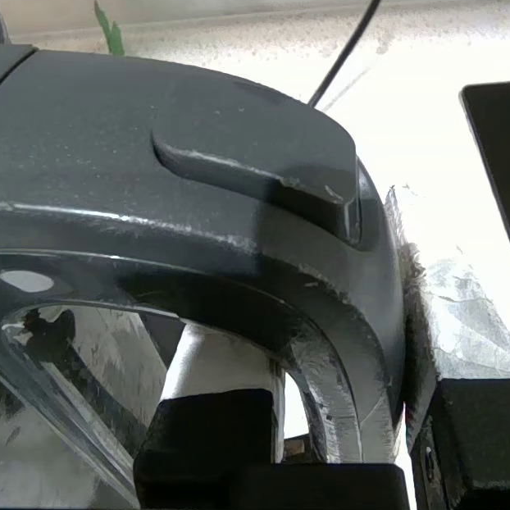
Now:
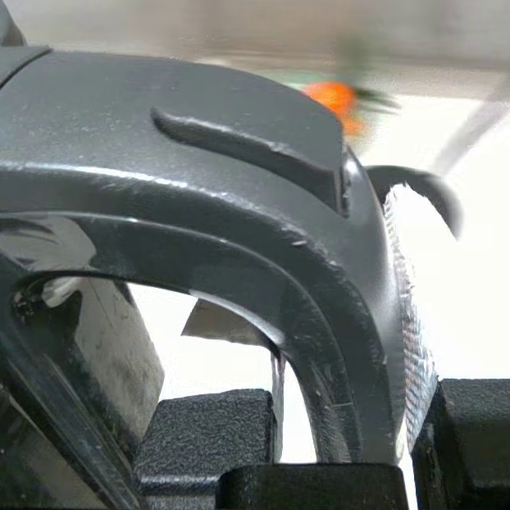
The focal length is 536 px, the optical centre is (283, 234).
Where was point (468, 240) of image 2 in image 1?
hidden
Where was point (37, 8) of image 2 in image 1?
out of view
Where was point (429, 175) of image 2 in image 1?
hidden
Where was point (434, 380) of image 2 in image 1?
on the gripper
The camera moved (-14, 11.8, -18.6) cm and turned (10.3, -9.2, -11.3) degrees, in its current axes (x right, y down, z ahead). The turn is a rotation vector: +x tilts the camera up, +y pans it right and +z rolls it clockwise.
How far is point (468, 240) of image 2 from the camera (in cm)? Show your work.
Match in image 1: hidden, so can't triangulate
Estimated depth ≈ 54.3 cm
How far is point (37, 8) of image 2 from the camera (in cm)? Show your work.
Match in image 1: out of view, so can't triangulate
Estimated depth ≈ 66.7 cm
